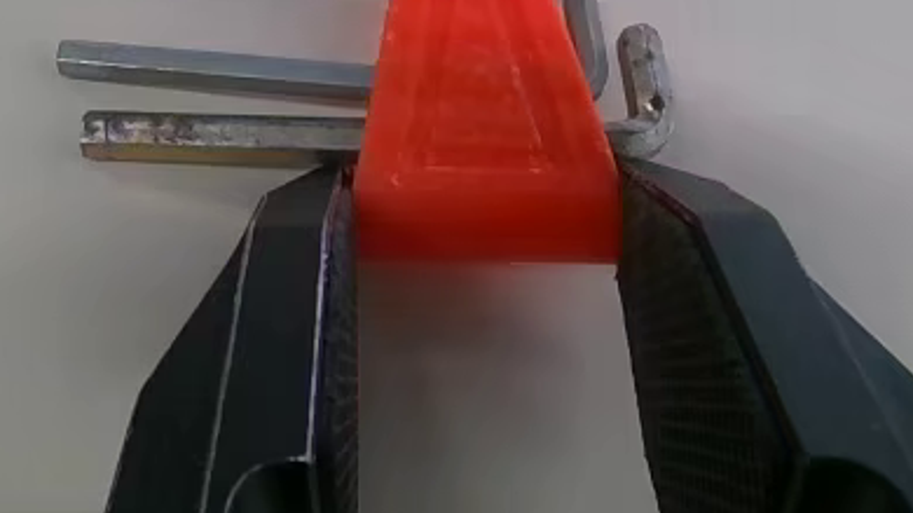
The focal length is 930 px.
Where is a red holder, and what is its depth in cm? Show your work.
Pixel: (483, 87)
Edge pixels: (376, 78), (585, 81)
Size in pixels = sqrt((585 - 376)^2 + (81 - 78)^2) = 209 px
Actual size: about 2.2 cm
Depth = focal length * actual size / size in pixels = 930 * 2.2 / 209 = 9.8 cm
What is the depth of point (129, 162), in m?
0.11
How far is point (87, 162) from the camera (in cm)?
11.2
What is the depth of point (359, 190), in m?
0.09
